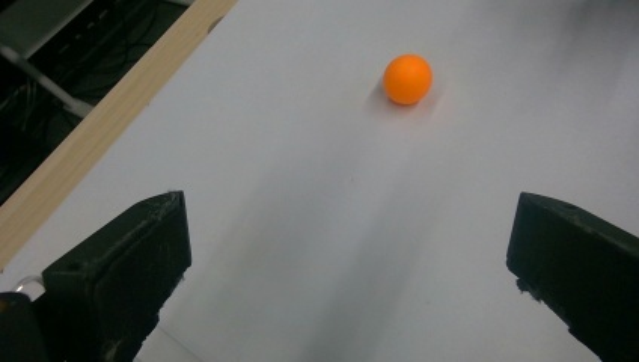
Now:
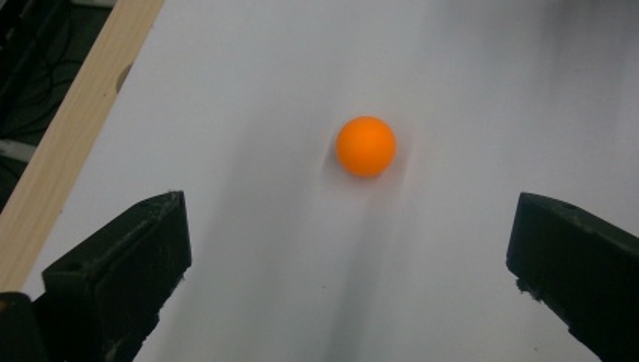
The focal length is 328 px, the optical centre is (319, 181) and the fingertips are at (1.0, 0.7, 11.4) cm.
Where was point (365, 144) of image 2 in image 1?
[407, 74]
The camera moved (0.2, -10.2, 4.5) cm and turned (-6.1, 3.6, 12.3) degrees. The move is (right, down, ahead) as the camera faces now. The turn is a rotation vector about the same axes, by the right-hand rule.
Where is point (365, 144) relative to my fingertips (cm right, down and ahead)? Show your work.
In image 1: (407, 74)
Lens distortion: small
Corrected for the turn = (407, 74) rotated by (6.1, -3.6, -12.3) degrees = (360, 21)
Shift in y = 21 - 144 = -123 px
Pixels from centre = 21 - 181 = -160 px
Depth = (focal length * move down - pixels from centre * move ahead) / shift = (328 * (-10.2) - (-160) * 4.5) / (-123) = (-3345.6 - (-720)) / (-123) = -2625.6 / (-123) = 21.3 cm
Right of the camera = (x - centre x) * depth / focal length = (365 - 319) * 21.3 / 328 = 3.0 cm
Down from the camera = (y - centre y) * depth / focal length = (144 - 181) * 21.3 / 328 = -2.4 cm
Offset = (right, down, depth) - fingertips = (3.0, -2.4, 21.3) - (1.0, 0.7, 11.4) = (2.0, -3.1, 9.9) cm
Between the fingers? no
